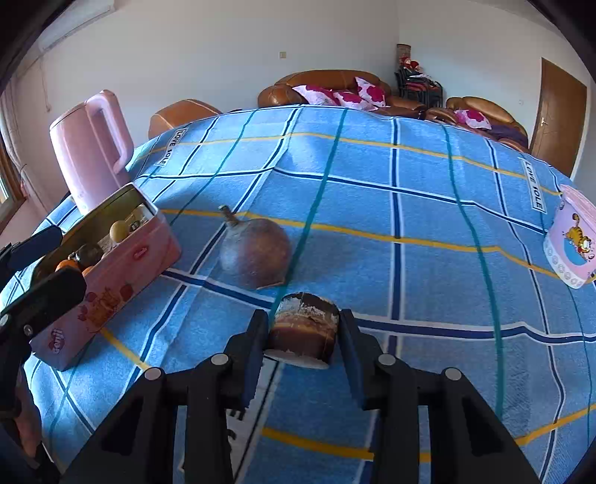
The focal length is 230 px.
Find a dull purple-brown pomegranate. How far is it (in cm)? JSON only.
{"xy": [255, 252], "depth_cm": 13.3}
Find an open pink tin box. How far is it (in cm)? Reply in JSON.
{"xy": [123, 268], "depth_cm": 14.3}
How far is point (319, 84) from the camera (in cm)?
203.5
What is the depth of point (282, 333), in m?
0.095
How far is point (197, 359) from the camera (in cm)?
12.1
